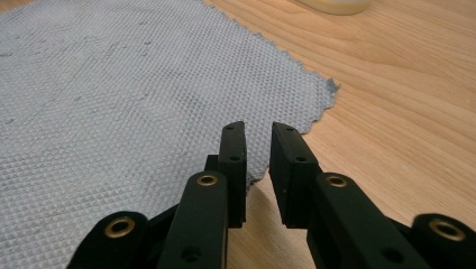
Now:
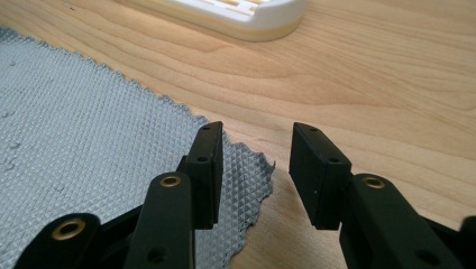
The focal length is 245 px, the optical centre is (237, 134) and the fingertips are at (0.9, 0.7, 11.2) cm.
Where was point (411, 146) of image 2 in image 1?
[444, 101]
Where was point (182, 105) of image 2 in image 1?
[270, 42]
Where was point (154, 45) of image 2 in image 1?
[248, 1]
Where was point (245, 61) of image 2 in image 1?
[319, 24]
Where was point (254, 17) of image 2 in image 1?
out of view
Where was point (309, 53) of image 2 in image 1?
[371, 28]
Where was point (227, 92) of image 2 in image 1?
[303, 41]
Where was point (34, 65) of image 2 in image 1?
out of view
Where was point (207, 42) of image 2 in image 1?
[290, 6]
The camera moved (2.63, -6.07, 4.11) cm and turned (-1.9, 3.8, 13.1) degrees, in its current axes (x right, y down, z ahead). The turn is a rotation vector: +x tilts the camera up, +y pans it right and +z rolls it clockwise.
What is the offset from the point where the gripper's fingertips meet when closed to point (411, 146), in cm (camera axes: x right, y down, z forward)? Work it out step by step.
Match in image 1: (444, 101)
Lens distortion: small
With the camera's turn undone = (444, 101) rotated by (1.9, -3.8, -13.1) degrees = (406, 52)
Parallax in y = 52 − 146 = -94 px
Pixels from centre = 52 − 134 = -82 px
Depth = (focal length × move down − pixels from centre × move ahead) / parallax = (245 × (-6.07) − (-82) × 4.11) / (-94) = (-1487.15 − (-337.02)) / (-94) = -1150.13 / (-94) = 12.2 cm
Right of the camera = (x − centre x) × depth / focal length = (411 − 237) × 12.2 / 245 = 8.7 cm
Down from the camera = (y − centre y) × depth / focal length = (146 − 134) × 12.2 / 245 = 0.6 cm
Offset = (right, down, depth) − fingertips = (8.7, 0.6, 12.2) − (0.9, 0.7, 11.2) = (7.8, -0.1, 1.0) cm
If I closed now, would that point be between the fingertips? no
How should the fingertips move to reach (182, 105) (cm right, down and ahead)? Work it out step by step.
Match in image 1: (270, 42)
Lens distortion: small
With the camera's turn undone = (270, 42) rotated by (1.9, -3.8, -13.1) degrees = (231, 30)
Parallax in y = 30 − 105 = -75 px
Pixels from centre = 30 − 134 = -104 px
Depth = (focal length × move down − pixels from centre × move ahead) / parallax = (245 × (-6.07) − (-104) × 4.11) / (-75) = (-1487.15 − (-427.44)) / (-75) = -1059.71 / (-75) = 14.1 cm
Right of the camera = (x − centre x) × depth / focal length = (182 − 237) × 14.1 / 245 = -3.2 cm
Down from the camera = (y − centre y) × depth / focal length = (105 − 134) × 14.1 / 245 = -1.7 cm
Offset = (right, down, depth) − fingertips = (-3.2, -1.7, 14.1) − (0.9, 0.7, 11.2) = (-4.1, -2.4, 2.9) cm
If I closed now, would that point be between the fingertips? no
